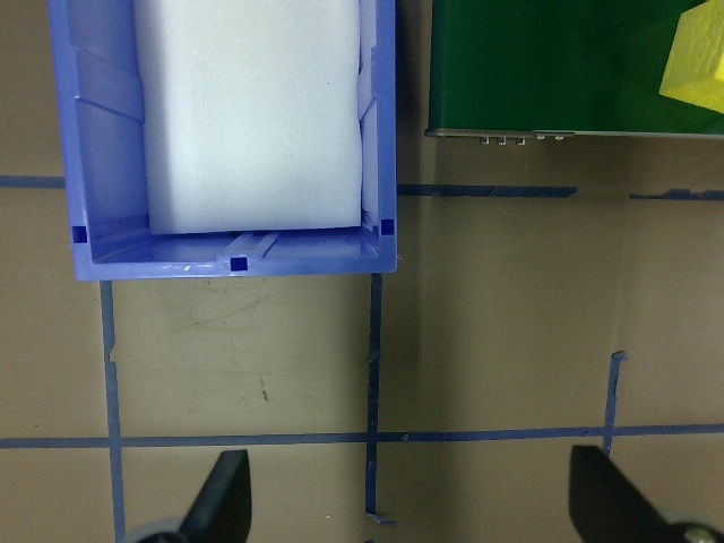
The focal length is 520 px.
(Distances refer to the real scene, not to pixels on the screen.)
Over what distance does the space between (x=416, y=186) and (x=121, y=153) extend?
243mm

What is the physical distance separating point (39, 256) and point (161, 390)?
161 millimetres

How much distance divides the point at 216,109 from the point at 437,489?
0.416 m

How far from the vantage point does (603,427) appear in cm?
53.3

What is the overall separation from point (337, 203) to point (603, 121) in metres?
0.218

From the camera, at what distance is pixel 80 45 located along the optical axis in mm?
319

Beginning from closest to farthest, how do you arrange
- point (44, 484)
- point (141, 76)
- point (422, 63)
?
point (141, 76) < point (422, 63) < point (44, 484)

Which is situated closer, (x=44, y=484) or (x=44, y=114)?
(x=44, y=114)

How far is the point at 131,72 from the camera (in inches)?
15.54

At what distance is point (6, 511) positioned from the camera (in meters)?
0.502

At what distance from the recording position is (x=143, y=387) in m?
0.490

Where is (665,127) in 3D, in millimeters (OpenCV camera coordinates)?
(234, -113, 408)

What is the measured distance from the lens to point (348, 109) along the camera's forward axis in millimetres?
428

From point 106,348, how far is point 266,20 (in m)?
0.320

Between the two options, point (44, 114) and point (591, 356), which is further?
point (591, 356)

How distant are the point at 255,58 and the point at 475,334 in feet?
1.029

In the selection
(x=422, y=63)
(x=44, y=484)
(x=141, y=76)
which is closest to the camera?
(x=141, y=76)

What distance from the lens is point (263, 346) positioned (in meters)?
0.491

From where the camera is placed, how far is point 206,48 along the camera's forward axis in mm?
410

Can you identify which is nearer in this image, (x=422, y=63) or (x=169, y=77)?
(x=169, y=77)

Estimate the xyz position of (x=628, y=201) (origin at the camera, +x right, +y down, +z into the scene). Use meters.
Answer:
(0.247, -0.066, 0.493)

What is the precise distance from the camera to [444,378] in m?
0.511

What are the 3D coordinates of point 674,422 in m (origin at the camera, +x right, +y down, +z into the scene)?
(0.318, 0.155, 0.539)
